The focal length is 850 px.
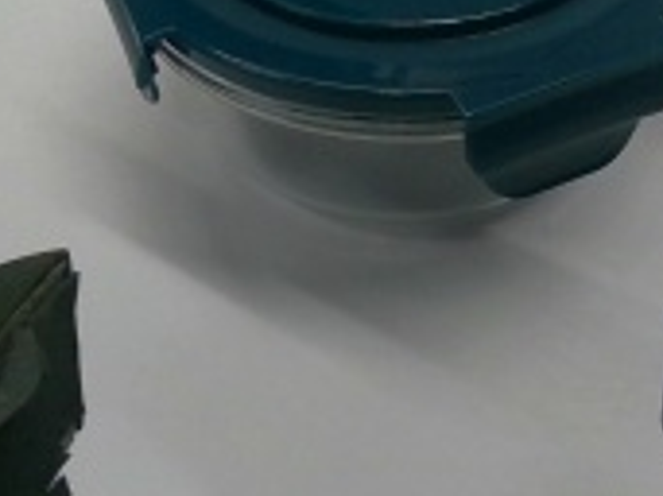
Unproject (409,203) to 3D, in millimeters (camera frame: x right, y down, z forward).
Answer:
(21, -12, 238)

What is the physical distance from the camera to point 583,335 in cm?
21.4

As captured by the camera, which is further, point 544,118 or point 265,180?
point 265,180

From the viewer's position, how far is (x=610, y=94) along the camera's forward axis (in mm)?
176

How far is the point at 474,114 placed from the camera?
0.559 ft

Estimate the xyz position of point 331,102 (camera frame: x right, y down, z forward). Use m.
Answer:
(0.000, -0.031, 0.178)

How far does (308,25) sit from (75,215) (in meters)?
0.10

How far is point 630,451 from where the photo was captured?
196 millimetres

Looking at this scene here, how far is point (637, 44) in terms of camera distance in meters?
0.18

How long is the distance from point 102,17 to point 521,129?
7.09 inches

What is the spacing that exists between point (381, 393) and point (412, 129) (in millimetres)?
68

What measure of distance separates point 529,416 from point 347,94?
88 millimetres

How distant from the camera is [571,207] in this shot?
0.779 ft

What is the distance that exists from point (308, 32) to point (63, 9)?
0.15 m

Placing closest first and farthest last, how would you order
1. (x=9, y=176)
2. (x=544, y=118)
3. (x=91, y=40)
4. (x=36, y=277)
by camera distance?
1. (x=36, y=277)
2. (x=544, y=118)
3. (x=9, y=176)
4. (x=91, y=40)

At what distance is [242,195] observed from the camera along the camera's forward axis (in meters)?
0.25

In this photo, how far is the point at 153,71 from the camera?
0.619 feet

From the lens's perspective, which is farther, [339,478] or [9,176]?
[9,176]

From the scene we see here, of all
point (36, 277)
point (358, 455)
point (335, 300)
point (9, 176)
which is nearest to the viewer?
point (36, 277)

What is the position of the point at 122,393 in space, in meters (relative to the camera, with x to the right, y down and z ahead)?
(-0.053, 0.037, 0.211)

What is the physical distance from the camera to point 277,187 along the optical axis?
0.25 meters

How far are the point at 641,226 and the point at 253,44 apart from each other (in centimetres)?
11.9

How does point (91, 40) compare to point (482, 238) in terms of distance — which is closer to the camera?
point (482, 238)
